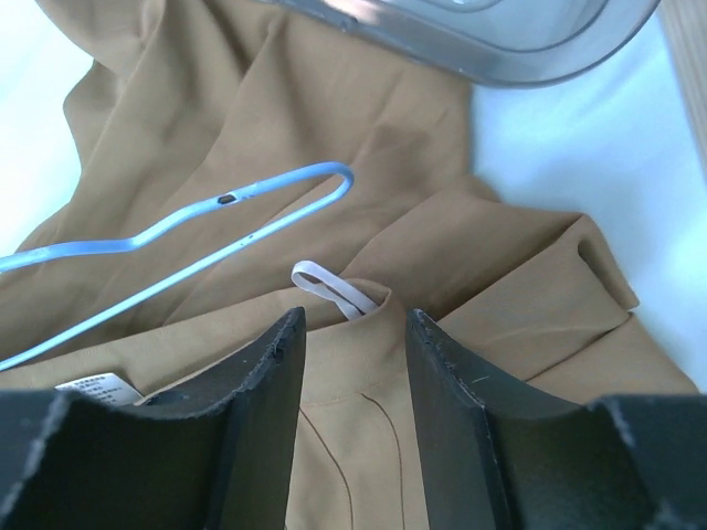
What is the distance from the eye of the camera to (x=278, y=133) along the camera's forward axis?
239 millimetres

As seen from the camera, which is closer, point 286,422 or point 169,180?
point 286,422

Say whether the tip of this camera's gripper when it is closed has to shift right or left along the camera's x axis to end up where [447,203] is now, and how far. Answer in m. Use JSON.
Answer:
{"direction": "right", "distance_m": 0.045}

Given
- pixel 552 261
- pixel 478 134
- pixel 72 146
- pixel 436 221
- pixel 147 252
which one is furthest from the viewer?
pixel 72 146

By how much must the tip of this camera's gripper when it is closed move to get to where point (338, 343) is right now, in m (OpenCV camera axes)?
(-0.008, 0.018, 0.051)

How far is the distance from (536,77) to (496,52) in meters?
0.018

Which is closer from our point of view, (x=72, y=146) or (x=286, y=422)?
(x=286, y=422)

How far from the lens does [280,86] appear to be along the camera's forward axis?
9.31 inches

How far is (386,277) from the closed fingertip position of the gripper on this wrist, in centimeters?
6.8

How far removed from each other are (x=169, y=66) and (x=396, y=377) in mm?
204

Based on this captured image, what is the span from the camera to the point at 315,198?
0.741 feet

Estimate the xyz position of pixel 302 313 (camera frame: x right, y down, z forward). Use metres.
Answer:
(-0.019, 0.015, 0.142)

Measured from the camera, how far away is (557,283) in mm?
189

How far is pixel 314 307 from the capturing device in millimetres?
209

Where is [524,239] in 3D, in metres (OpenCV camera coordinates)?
(0.077, -0.013, 0.201)

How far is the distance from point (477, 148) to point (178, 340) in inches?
7.31

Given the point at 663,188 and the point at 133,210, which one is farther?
the point at 133,210

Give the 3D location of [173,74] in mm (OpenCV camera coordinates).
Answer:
(-101, -106, 235)

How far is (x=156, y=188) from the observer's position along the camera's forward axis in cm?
25.7

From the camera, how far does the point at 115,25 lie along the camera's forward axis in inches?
9.20

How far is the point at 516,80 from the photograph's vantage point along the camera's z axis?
15.1cm

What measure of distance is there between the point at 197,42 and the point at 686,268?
0.286m

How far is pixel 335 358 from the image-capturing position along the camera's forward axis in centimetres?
20.2

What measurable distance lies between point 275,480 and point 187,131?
212 millimetres

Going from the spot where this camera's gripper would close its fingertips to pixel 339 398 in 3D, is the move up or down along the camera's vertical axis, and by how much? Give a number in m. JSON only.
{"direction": "down", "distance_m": 0.048}

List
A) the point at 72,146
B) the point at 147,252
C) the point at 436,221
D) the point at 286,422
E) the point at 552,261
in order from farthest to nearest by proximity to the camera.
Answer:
the point at 72,146, the point at 147,252, the point at 436,221, the point at 552,261, the point at 286,422

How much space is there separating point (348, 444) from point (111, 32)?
25.6 cm
